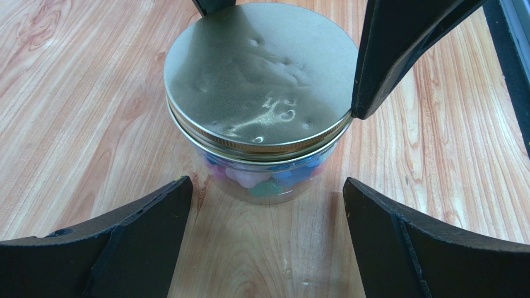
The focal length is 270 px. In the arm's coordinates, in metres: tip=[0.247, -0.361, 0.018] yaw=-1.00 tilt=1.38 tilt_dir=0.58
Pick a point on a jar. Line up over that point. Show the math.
Jar: pixel (260, 63)
Going straight down, the gripper lands at: (267, 185)
Error right in the image ≈ -0.002 m
Error up in the image ≈ 0.026 m
Image right, in the arm's axes = (cos(yaw), sin(yaw)) = (cos(-1.00), sin(-1.00)) = (0.540, -0.841)
Image up, in the arm's axes = (-sin(yaw), cos(yaw)) = (0.841, 0.540)
Move = error right × image right + error up × image up = -0.002 × (0.540, -0.841) + 0.026 × (0.841, 0.540) = (0.021, 0.016) m
New position = tip + move = (0.247, -0.361) + (0.021, 0.016) = (0.268, -0.345) m
Length of the move = √(0.021² + 0.016²) = 0.026 m
Lined up before moving (within 0.02 m)? 0.026 ≥ 0.02, so no
